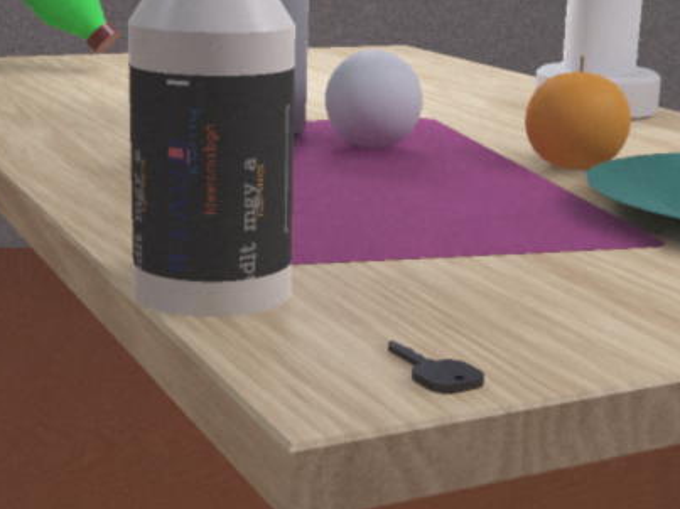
<question>Okay, the spot at x=319, y=167 versus the key seen at x=439, y=371: which one's closer to the camera?
(A) the key seen at x=439, y=371 (B) the spot at x=319, y=167</question>
<answer>A</answer>
<question>What distance is the spot at x=289, y=181 from the camera at?
(A) 252 millimetres (B) 119 millimetres (C) 532 millimetres (D) 57 millimetres</question>
<answer>C</answer>
<question>In three-dimensional space, how far apart are the spot at x=562, y=69 and the key seen at x=439, y=371?
(A) 626 millimetres (B) 107 millimetres (C) 347 millimetres (D) 193 millimetres</question>
<answer>A</answer>
